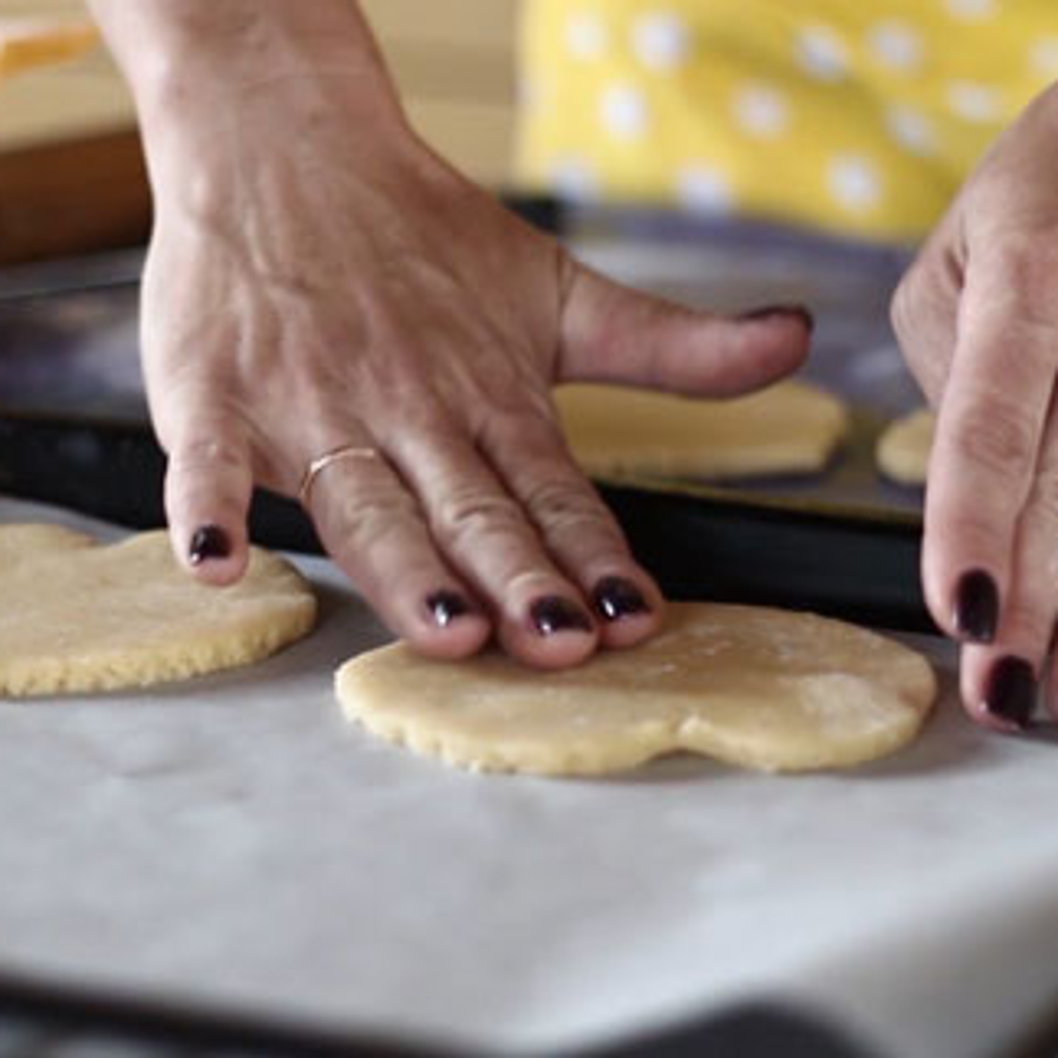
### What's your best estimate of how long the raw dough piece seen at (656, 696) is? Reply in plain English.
It's 11.5 cm long.

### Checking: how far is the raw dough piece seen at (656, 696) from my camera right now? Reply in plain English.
It's 72.2 cm away.

